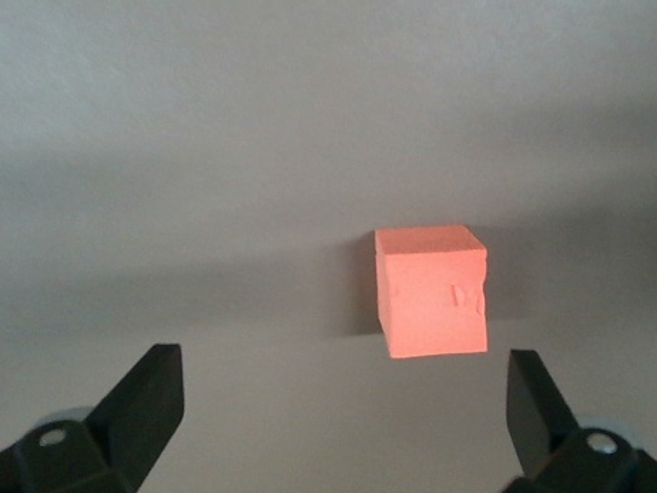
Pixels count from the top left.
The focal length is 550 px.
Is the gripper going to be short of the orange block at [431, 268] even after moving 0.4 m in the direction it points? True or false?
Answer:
False.
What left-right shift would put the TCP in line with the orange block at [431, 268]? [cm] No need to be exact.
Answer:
4 cm right.
